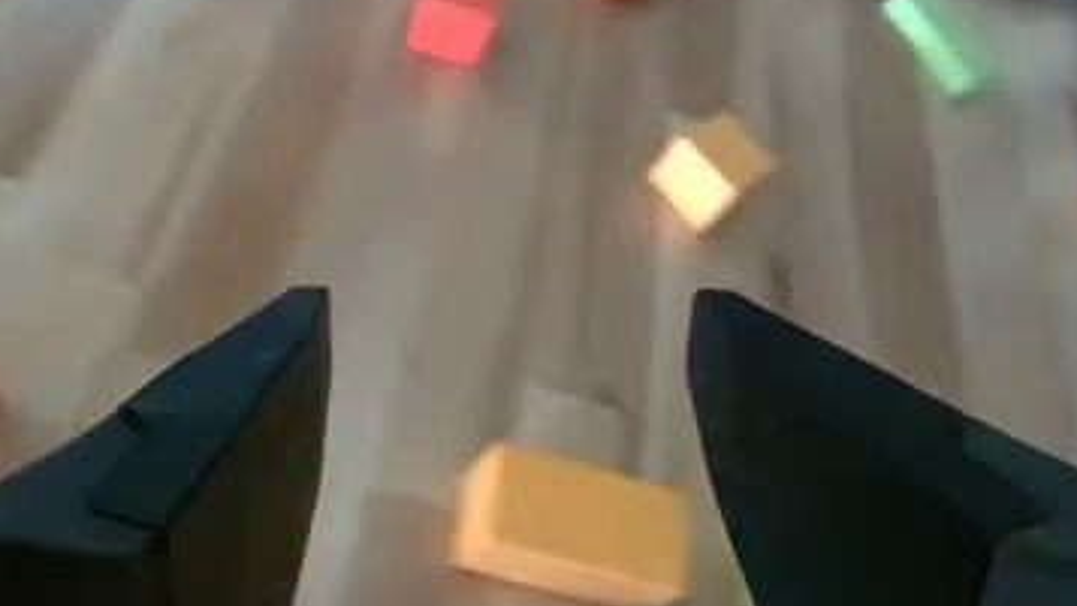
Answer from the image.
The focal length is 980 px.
If a scanner moves across this frame right to left, which of the orange oblong block at (568, 526) or the light green block at (924, 13) gets scanned earlier?
the light green block
If the two objects were slid sideways until they lined up along the camera's line of sight, which would be blocked from view, the orange oblong block at (568, 526) or the light green block at (924, 13)?
the light green block
If this photo were mirrored top-to-bottom, would the small orange cube at (710, 164) appear on the left or right of the light green block at (924, 13)?
left
Moving straight at a fixed speed, which of the orange oblong block at (568, 526) or the light green block at (924, 13) would take the camera more seconds to touch?
the light green block
A graduated filter darkens the photo progressively toward its bottom edge. Which of the light green block at (924, 13) or the orange oblong block at (568, 526) gets darkened more?
the orange oblong block
